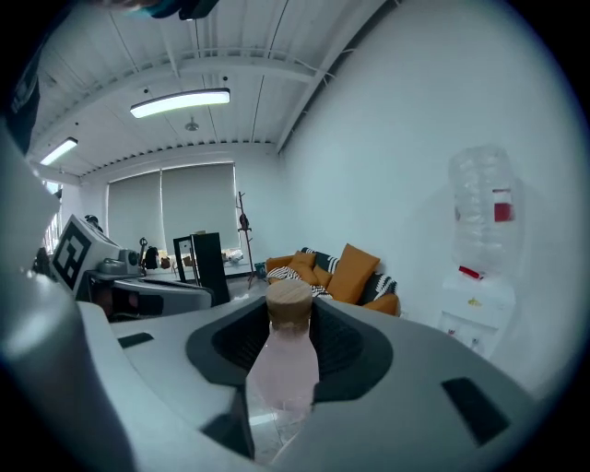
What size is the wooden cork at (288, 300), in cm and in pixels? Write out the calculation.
Actual size ~ 3.3 cm
Edges: (287, 324), (290, 279)
Size in the image = sqrt((290 - 287)**2 + (324 - 279)**2) = 45 px
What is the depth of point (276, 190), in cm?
291.6
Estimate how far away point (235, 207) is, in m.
2.858
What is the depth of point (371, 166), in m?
0.951
